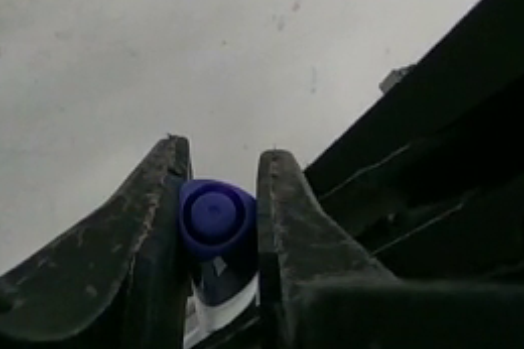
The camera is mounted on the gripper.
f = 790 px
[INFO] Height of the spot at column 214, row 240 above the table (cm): 16.6
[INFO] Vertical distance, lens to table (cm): 23.1
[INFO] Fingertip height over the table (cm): 14.7
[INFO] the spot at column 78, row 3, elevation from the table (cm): 0.0
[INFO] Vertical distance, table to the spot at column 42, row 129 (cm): 0.0
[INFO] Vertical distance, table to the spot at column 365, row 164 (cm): 16.2
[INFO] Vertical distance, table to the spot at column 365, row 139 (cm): 16.1
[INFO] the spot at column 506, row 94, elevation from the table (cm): 18.5
